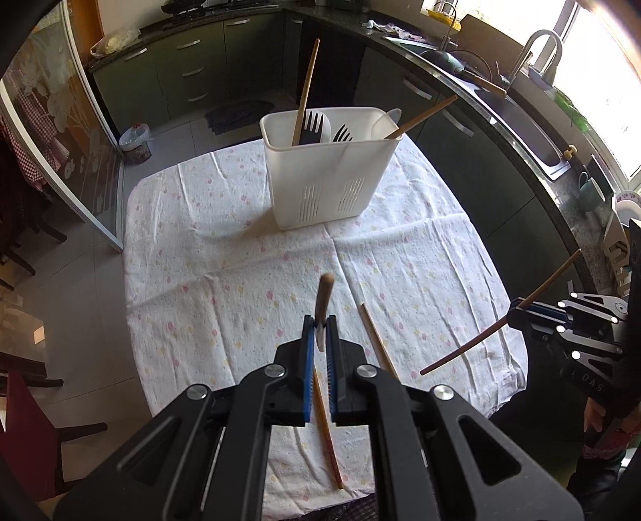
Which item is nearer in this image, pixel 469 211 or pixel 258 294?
pixel 258 294

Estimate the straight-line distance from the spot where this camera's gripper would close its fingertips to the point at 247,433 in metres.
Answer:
0.082

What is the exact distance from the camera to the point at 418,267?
13.81 inches

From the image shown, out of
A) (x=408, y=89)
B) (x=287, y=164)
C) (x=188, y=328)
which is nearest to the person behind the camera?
(x=287, y=164)

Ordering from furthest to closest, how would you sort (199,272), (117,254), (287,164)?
1. (117,254)
2. (199,272)
3. (287,164)

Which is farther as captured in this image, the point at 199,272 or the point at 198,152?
the point at 198,152

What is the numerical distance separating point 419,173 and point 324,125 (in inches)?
10.69

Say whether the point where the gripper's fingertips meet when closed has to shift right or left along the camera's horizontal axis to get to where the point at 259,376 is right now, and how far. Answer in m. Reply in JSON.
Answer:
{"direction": "left", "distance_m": 0.019}

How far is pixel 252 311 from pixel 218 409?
243 millimetres

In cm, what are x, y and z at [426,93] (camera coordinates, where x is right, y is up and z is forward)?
(33.7, 53.1, 58.5)

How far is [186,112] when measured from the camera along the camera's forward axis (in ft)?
4.464

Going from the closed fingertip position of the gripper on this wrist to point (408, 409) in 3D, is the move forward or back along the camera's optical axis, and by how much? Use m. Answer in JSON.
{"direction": "back", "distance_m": 0.071}

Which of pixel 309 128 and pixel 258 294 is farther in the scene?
pixel 258 294

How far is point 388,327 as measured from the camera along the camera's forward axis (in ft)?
1.022

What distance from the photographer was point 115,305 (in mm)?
914

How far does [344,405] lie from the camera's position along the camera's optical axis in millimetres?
68

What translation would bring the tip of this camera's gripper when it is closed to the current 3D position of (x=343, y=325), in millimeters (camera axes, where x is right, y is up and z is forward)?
(32, -45, 177)

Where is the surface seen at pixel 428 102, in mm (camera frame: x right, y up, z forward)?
(347, 508, 604)

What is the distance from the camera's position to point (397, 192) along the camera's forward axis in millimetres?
402

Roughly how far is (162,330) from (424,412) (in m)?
0.326

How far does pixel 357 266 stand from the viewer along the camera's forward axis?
33.9cm

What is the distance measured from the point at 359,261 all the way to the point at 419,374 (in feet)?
0.590

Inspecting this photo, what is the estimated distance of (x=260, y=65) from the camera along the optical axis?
130.4 centimetres

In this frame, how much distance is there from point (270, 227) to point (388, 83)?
0.779m

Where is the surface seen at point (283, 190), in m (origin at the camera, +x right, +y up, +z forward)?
(-0.039, 0.079, 0.262)

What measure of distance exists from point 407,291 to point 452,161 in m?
0.555

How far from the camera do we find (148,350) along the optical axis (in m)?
0.261
